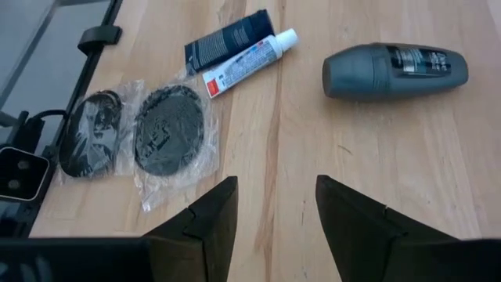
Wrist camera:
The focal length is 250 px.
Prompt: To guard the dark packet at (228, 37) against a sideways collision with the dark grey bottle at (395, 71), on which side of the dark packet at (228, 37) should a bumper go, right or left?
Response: Right

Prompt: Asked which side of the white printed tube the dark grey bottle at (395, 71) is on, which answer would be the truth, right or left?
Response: Right

